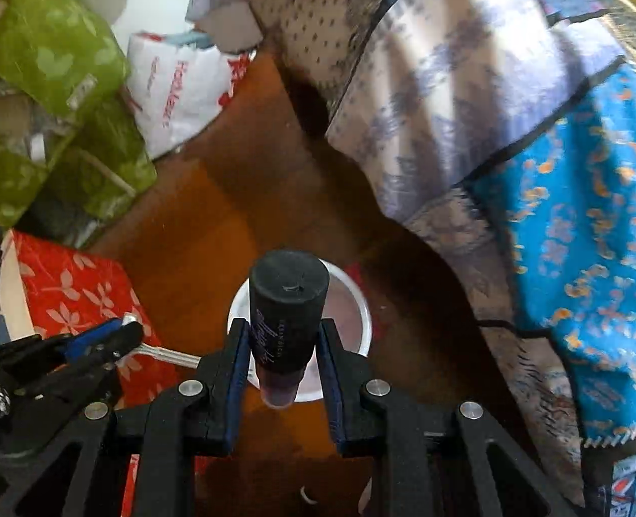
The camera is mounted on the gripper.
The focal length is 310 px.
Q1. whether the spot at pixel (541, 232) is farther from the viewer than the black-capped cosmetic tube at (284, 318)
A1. yes

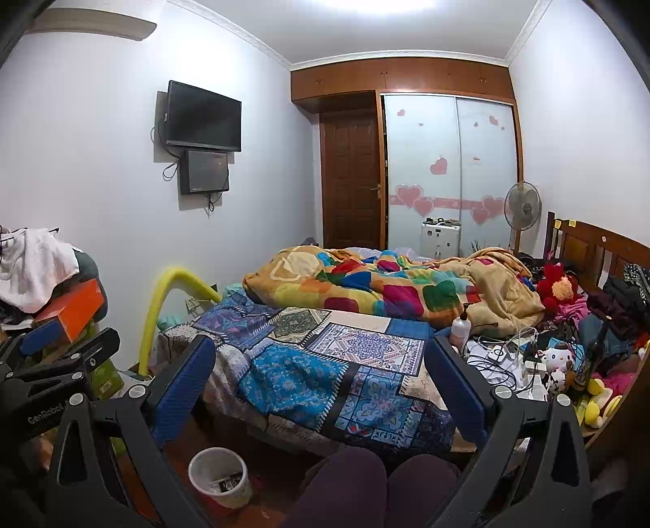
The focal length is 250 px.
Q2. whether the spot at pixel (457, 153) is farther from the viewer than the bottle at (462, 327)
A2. yes

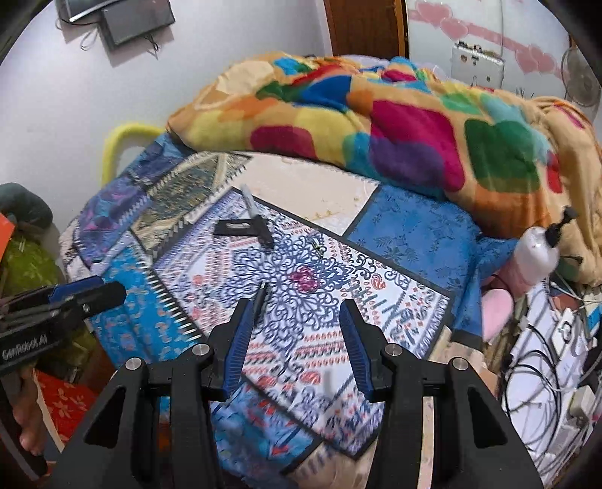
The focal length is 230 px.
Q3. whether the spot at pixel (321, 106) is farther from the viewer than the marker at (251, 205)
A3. yes

